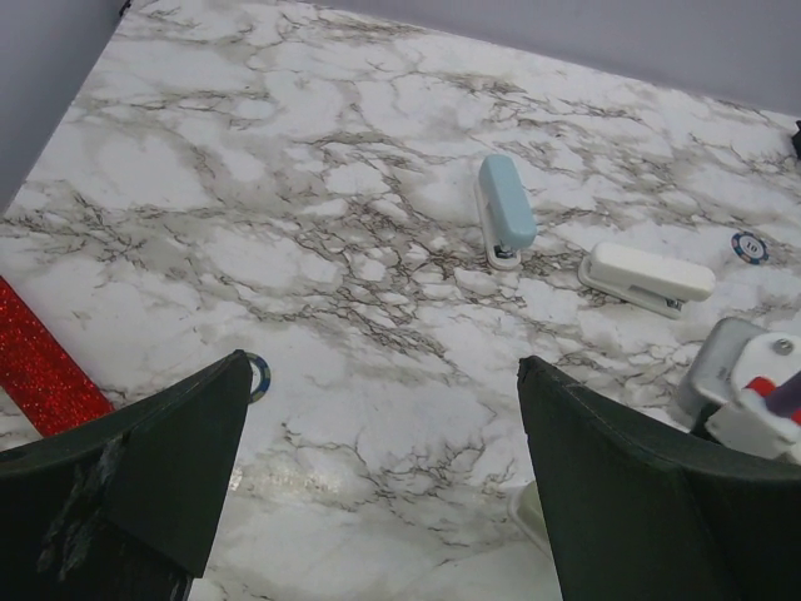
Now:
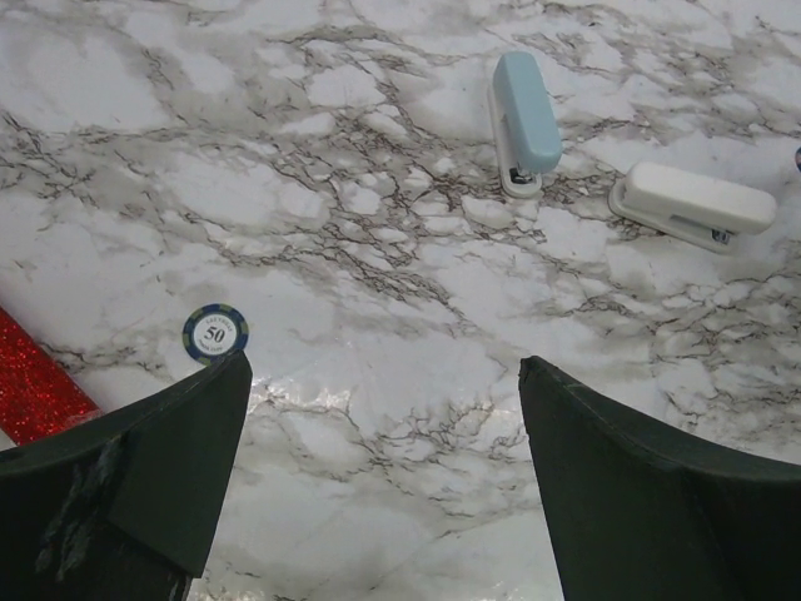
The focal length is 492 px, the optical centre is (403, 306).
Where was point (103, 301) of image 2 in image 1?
[146, 347]
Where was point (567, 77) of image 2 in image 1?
[539, 175]
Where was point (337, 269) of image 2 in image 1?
[348, 326]
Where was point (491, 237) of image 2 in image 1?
[479, 302]
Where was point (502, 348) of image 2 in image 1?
[491, 396]
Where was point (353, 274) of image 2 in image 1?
[362, 330]
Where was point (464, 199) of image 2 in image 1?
[456, 270]
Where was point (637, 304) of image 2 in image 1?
[607, 361]
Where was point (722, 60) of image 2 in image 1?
[665, 165]
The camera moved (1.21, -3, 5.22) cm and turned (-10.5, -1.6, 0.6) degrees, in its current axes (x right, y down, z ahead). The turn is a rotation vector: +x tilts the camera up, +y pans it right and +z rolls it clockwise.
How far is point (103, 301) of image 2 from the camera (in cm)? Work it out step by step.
In image 1: (146, 347)
Lens distortion: small
Without the rotation = (146, 347) rotated by (10.5, 1.6, -0.6) degrees = (163, 259)
Shift in x = 163 − 103 = 60 px
Pixels from centre = 163 − 403 = -240 px
Depth = (focal length × move right − pixels from centre × move ahead) / shift = (492 × 1.21 − (-240) × 5.22) / 60 = (595.32 − (-1252.8)) / 60 = 1848.12 / 60 = 30.8 cm
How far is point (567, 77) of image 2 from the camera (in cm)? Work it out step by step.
In image 1: (539, 175)
Lens distortion: small
Without the rotation = (539, 175) rotated by (10.5, 1.6, -0.6) degrees = (562, 69)
Shift in y = 69 − 77 = -8 px, too small to triangulate
Estimated depth ≈ 41.2 cm
